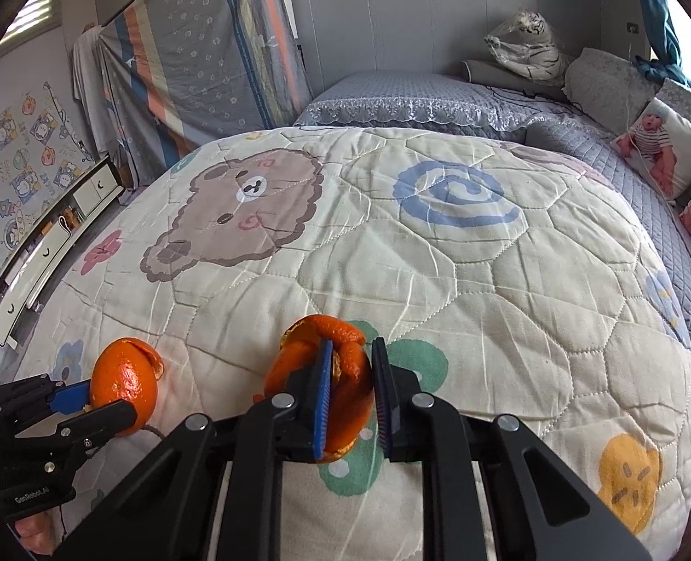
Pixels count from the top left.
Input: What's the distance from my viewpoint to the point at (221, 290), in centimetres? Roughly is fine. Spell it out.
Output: nineteen centimetres
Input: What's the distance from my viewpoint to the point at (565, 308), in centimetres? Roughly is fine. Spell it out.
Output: thirteen centimetres
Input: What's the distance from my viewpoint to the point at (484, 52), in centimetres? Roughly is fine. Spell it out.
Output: one hundred twenty-six centimetres
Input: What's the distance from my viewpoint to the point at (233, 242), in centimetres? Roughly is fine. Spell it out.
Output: twenty-three centimetres
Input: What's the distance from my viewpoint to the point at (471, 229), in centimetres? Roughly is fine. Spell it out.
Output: nineteen centimetres
